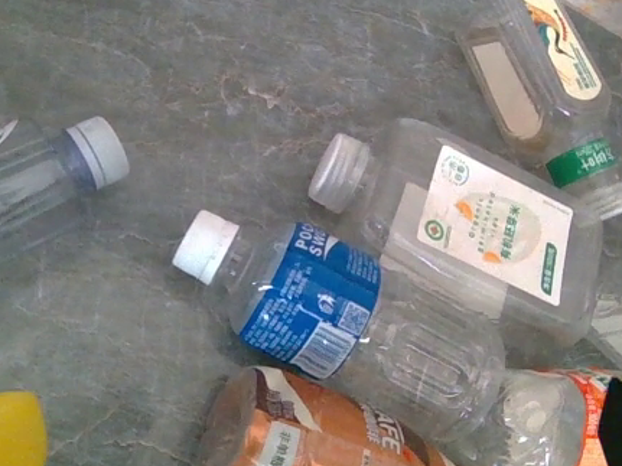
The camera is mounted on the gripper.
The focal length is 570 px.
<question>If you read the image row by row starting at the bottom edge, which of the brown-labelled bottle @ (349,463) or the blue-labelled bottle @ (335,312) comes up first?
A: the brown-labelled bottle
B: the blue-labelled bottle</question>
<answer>A</answer>
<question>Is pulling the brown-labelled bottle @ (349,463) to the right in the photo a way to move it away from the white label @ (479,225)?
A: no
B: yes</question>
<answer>A</answer>
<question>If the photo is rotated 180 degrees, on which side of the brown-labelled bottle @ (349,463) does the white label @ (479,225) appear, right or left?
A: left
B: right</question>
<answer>A</answer>
